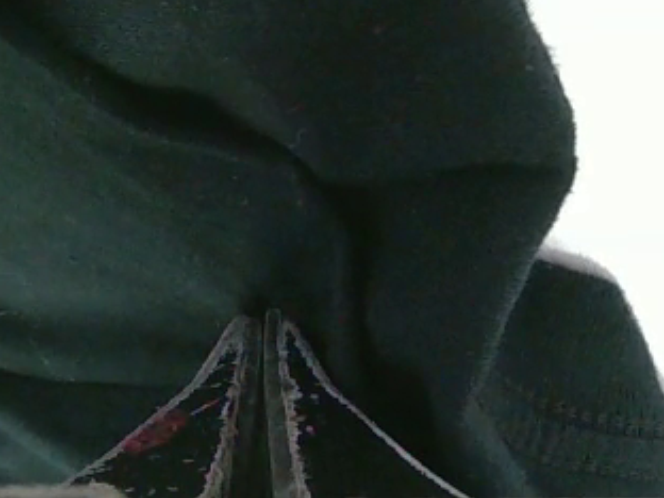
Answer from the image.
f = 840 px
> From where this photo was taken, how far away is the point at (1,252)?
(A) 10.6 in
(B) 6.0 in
(B)
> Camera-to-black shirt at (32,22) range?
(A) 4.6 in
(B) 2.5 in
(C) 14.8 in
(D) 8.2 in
(A)
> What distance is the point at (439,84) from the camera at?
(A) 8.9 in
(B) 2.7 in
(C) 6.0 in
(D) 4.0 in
(D)
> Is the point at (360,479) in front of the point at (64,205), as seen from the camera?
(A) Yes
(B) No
(A)
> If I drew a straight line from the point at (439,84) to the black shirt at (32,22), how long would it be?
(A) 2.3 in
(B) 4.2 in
(A)
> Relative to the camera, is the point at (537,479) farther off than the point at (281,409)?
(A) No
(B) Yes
(B)
